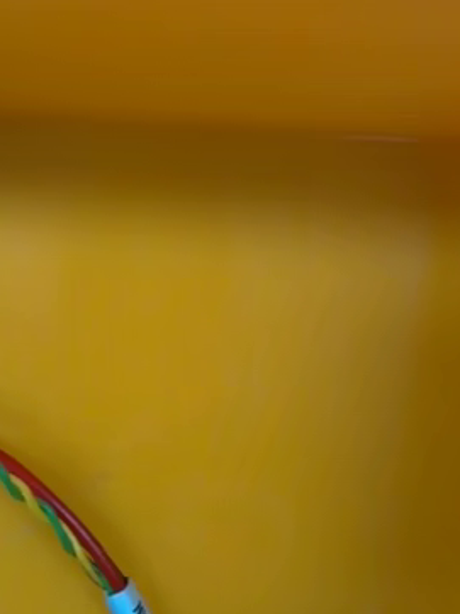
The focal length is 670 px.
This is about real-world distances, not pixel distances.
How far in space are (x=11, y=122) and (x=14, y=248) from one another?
1.5 cm

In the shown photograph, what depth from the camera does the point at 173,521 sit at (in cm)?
9.1

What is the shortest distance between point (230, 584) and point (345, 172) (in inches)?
2.30

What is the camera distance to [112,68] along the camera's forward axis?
3.02 inches

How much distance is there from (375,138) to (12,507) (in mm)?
68

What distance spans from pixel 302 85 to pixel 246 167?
0.011m

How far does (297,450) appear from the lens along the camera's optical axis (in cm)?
9.2

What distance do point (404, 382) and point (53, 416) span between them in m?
0.047

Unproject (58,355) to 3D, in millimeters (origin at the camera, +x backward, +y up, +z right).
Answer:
(-86, -6, -22)

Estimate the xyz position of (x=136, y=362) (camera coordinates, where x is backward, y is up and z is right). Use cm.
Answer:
(-8.7, -0.7, -1.2)

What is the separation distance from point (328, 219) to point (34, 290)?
0.038m

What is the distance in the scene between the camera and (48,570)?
3.51 inches

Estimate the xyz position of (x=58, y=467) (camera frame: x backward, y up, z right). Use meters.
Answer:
(-0.088, -0.022, -0.023)

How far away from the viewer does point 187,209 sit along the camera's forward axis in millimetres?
86

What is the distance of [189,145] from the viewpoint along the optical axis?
3.34 inches

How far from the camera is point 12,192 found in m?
0.082

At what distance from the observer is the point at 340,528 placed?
94mm

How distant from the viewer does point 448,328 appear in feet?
0.303
